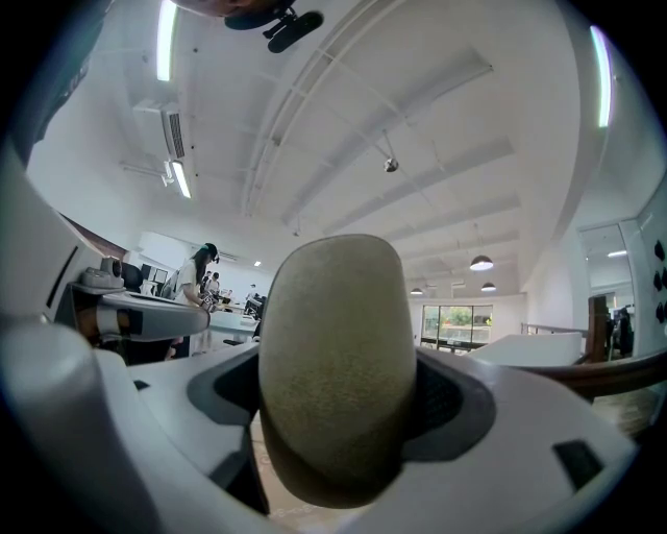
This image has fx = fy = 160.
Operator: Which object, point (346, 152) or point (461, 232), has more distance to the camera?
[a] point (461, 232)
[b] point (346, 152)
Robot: a
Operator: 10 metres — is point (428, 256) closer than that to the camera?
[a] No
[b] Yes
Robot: b
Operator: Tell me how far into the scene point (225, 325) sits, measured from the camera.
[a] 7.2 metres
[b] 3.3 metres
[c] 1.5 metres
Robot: c
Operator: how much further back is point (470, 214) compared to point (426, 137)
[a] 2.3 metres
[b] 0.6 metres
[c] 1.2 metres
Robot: c
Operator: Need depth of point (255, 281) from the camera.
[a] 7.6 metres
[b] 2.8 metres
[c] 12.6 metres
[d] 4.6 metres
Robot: d
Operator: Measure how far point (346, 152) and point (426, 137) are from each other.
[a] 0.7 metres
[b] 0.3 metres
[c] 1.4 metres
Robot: c
